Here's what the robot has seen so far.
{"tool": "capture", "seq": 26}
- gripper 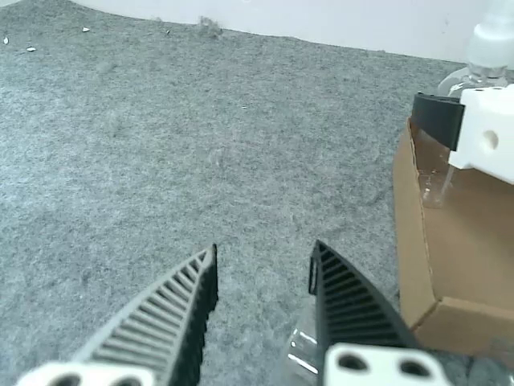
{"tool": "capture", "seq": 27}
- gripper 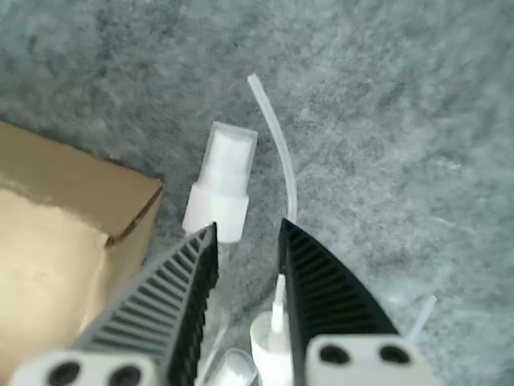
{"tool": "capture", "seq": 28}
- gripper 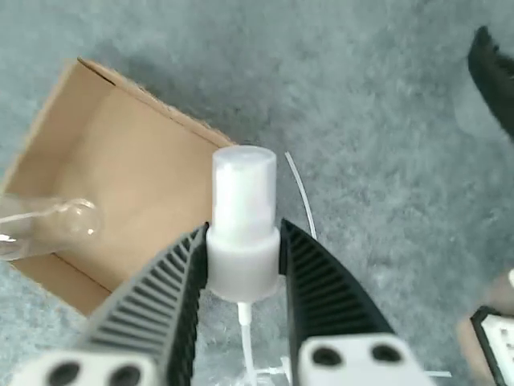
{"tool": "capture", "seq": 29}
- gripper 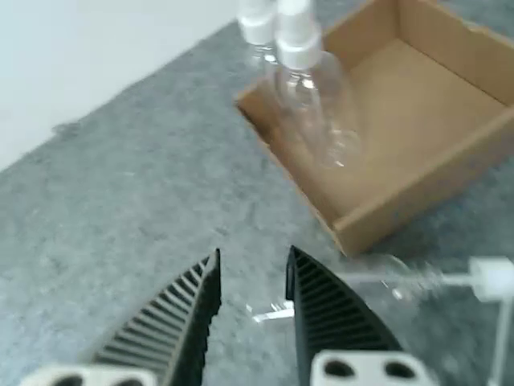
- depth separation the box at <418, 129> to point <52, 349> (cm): 4
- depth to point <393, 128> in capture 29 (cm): 29
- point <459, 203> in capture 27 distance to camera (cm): 15
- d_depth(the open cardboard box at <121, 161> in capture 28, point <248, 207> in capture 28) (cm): 21
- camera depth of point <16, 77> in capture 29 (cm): 44
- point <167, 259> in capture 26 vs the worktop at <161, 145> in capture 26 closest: point <167, 259> in capture 26
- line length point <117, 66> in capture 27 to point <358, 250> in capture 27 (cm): 12
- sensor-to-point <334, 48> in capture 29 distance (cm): 31
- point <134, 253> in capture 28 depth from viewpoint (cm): 31
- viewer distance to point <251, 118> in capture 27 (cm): 14
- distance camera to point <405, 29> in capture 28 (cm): 30
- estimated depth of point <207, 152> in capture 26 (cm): 33
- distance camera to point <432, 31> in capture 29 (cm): 29
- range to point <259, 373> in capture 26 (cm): 21
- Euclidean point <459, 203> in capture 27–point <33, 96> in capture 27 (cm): 18
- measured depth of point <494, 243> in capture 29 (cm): 23
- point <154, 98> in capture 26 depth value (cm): 38
